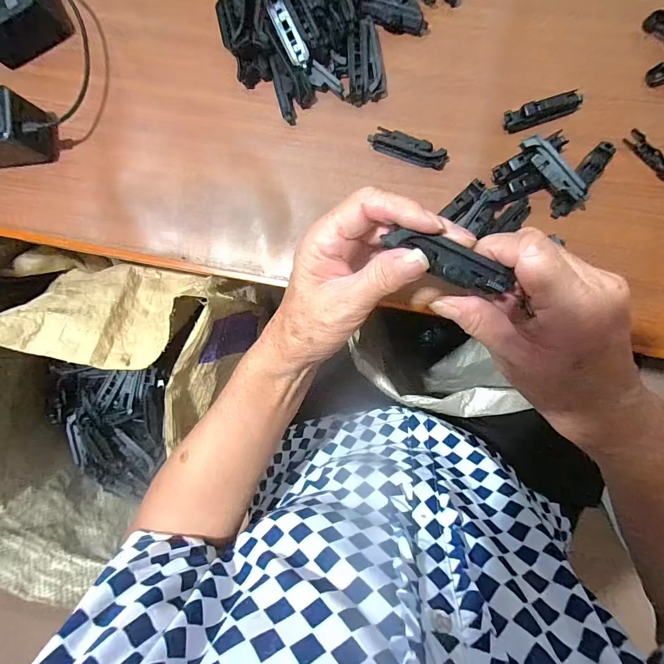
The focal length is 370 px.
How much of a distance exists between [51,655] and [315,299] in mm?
230

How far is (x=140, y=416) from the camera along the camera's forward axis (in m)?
0.49

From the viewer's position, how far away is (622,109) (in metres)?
0.33

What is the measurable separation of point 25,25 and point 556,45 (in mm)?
519

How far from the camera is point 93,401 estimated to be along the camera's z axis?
1.633 ft

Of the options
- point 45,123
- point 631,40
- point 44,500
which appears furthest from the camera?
point 44,500

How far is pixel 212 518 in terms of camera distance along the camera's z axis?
0.962 ft

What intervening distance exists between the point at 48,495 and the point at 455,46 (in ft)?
2.26

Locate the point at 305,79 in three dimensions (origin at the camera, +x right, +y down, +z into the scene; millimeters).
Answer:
(-25, -246, 352)

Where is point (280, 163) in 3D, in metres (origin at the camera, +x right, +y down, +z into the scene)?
(-0.052, -0.173, 0.375)

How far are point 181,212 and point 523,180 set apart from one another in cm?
33.4

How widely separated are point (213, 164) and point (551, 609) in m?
0.46

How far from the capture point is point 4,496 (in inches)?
17.80

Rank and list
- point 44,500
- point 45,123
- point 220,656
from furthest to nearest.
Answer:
point 44,500 → point 45,123 → point 220,656

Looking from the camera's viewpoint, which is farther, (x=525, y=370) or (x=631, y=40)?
(x=631, y=40)

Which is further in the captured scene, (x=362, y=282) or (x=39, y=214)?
(x=39, y=214)

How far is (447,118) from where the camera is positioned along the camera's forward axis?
35.5 centimetres

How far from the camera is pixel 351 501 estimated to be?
319mm

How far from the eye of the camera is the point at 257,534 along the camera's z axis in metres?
0.29

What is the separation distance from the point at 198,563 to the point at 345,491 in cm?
12.3

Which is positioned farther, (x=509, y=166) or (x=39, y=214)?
(x=39, y=214)

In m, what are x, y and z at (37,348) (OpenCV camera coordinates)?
(-0.296, 0.015, 0.386)

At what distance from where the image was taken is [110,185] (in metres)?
0.39
